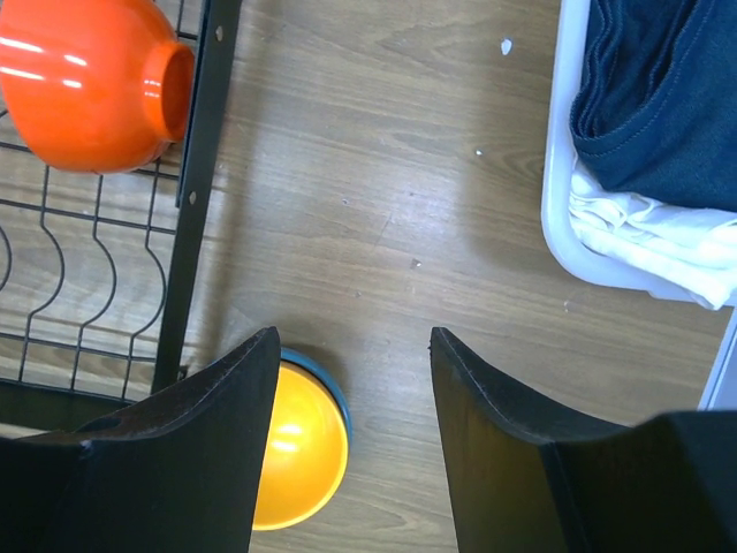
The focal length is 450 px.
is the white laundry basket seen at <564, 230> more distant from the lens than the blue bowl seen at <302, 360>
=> no
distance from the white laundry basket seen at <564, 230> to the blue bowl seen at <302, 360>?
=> Approximately 17.6 cm.
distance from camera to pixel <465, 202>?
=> Pixel <465, 202> sits about 32.6 cm away.
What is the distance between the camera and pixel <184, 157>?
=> Pixel <184, 157> sits about 25.8 cm away.
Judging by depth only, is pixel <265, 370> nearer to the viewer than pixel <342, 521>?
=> yes
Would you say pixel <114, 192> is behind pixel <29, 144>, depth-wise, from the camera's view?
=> yes
